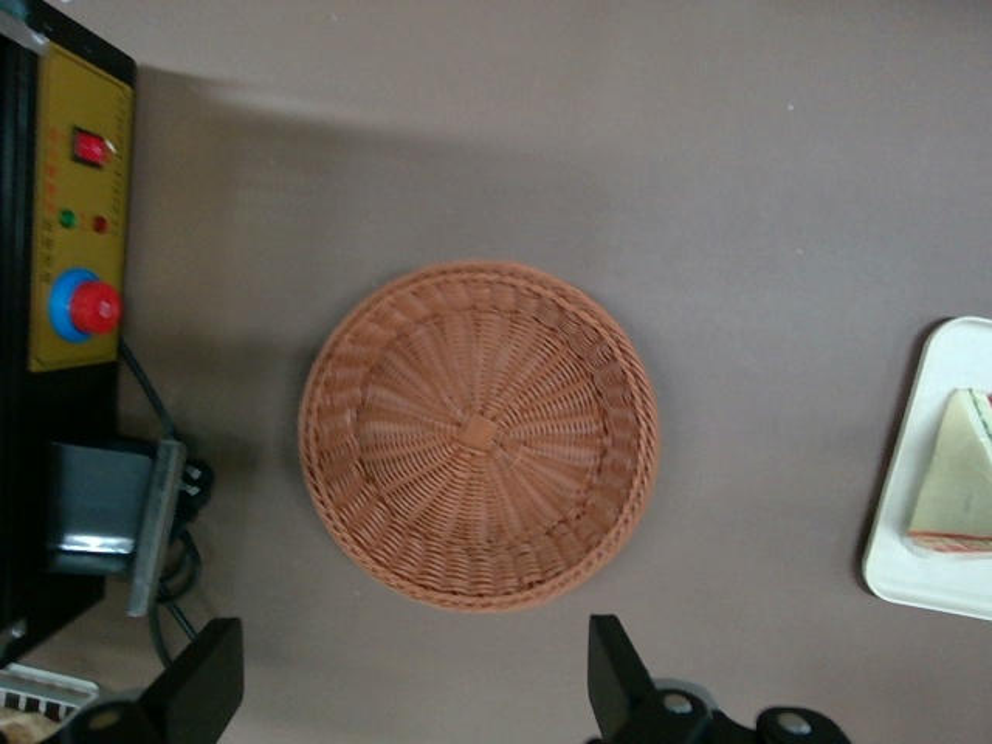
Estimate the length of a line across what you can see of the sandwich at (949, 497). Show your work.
Physical span: about 13.5 cm
Opposite edges: (949, 397), (949, 552)
Apparent span = 552 - 397 = 155 px
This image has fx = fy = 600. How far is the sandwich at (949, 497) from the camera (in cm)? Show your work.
Depth = focal length * physical span / apparent span = 600 * 13.5 / 155 = 52.3 cm
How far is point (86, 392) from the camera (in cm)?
49.7
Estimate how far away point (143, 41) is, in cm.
50.7
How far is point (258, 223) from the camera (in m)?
0.523
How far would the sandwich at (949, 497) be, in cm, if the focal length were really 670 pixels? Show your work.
Depth = focal length * physical span / apparent span = 670 * 13.5 / 155 = 58.4 cm
